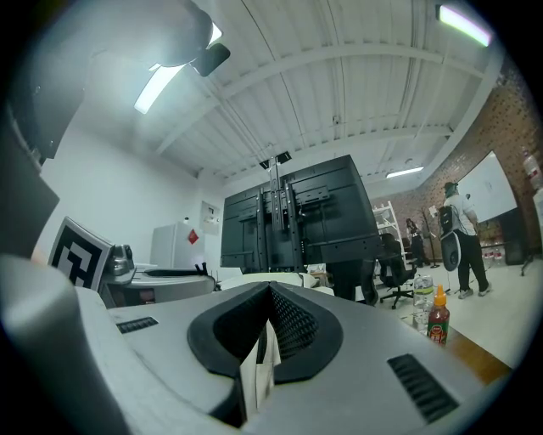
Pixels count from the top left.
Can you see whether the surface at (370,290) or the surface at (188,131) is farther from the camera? surface at (188,131)
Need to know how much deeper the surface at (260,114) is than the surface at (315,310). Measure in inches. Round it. 59
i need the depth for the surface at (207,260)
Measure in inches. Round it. 81
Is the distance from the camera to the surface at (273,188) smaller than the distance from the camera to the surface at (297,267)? No
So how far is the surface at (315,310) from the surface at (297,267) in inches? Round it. 24
